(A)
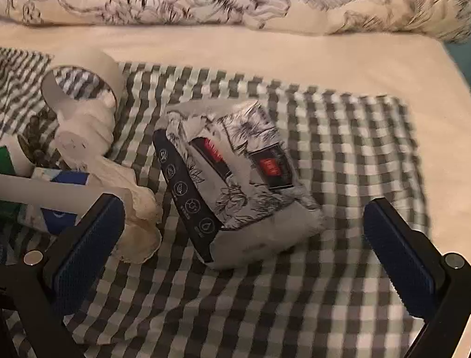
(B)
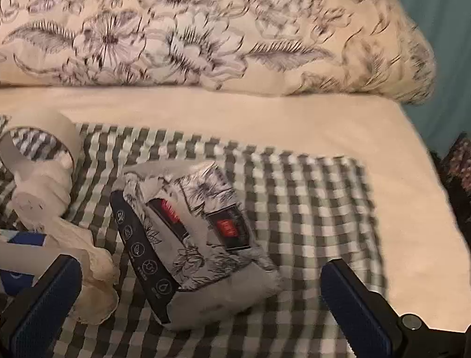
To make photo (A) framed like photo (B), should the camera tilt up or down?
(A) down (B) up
B
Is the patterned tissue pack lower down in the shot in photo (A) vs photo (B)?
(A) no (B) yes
A
